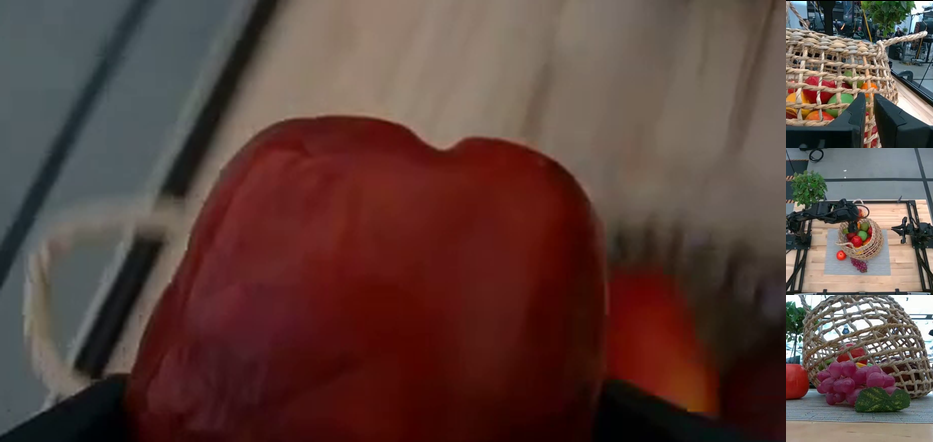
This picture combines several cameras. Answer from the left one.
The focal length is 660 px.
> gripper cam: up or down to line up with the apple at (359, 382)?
up
